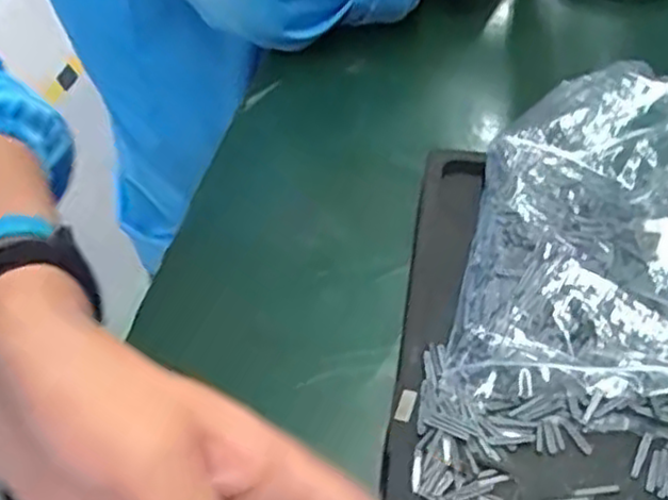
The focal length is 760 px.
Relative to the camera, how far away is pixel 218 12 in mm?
576

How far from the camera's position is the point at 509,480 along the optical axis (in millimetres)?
309

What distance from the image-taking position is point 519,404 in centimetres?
33.4

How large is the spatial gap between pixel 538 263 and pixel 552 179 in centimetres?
7.7

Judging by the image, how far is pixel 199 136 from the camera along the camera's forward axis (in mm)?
787

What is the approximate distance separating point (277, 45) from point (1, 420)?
390 mm

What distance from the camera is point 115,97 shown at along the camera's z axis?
829 mm

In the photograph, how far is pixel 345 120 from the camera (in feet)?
1.84

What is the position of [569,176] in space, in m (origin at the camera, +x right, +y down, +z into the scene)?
(0.138, -0.043, 0.436)

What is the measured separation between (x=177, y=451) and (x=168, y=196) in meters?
0.72

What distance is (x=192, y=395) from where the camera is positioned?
229mm

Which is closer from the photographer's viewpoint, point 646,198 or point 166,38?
point 646,198

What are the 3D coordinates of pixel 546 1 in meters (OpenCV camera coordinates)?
(0.199, -0.231, 0.713)

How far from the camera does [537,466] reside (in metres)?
0.32

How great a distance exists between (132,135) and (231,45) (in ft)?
0.76

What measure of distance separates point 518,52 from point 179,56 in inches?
12.28

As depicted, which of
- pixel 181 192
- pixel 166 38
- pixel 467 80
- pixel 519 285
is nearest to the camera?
pixel 519 285

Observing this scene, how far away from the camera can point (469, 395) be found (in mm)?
338

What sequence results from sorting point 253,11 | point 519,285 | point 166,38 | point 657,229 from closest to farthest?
point 519,285
point 657,229
point 253,11
point 166,38

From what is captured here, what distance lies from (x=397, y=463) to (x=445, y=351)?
0.07m

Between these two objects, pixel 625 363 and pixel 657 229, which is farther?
pixel 657 229

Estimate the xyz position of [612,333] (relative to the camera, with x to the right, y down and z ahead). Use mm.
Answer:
(131, 39, 344)

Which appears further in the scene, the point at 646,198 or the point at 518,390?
the point at 646,198
